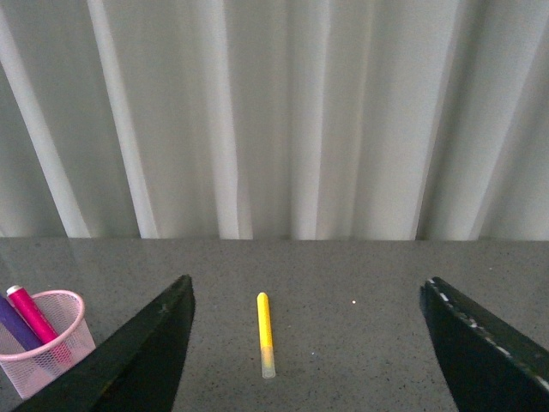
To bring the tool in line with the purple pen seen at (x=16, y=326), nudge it left.
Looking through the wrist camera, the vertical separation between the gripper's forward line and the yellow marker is 0.283 metres down.
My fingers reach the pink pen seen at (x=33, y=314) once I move 0.261 metres left, 0.202 metres down and 0.175 metres forward.
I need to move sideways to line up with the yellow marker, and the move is 0.021 metres left.
